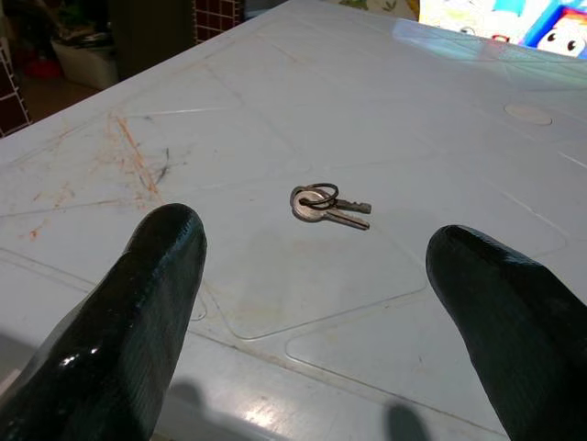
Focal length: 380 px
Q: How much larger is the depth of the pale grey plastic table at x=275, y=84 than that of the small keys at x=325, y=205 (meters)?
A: 0.139 m
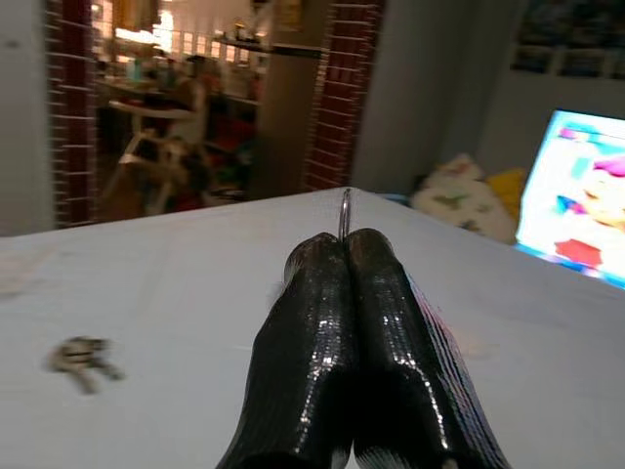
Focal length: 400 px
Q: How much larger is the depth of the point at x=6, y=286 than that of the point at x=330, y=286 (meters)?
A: 0.243 m
